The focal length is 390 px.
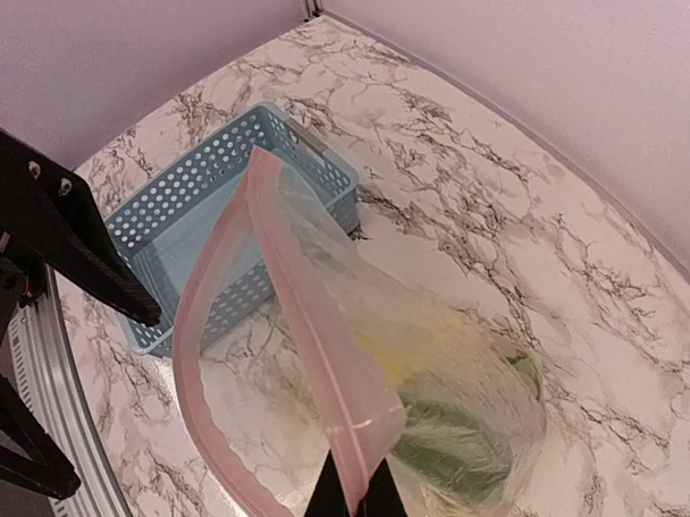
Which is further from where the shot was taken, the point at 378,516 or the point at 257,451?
the point at 257,451

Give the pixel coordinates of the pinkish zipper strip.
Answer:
[317, 374]

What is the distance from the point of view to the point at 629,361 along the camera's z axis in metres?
0.34

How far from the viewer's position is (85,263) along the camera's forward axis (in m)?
0.10

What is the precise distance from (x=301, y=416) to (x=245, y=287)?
14.3 cm

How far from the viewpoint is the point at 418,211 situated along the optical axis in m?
0.47

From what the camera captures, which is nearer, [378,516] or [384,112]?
[378,516]

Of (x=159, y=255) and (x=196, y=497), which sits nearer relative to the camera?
(x=196, y=497)

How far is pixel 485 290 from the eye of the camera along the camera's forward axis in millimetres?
408

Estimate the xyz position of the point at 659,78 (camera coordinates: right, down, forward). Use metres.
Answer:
(0.332, -0.189, 0.288)

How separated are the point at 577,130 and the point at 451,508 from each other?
0.47 m

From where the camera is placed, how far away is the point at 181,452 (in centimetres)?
37.3

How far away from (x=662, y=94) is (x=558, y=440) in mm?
378

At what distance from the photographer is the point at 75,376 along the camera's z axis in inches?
17.15

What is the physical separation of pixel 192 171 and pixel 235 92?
0.798 ft

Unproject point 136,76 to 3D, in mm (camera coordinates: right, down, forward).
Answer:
(-426, -373, 665)

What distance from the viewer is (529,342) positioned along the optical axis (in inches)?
14.68

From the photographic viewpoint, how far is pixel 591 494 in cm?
28.7
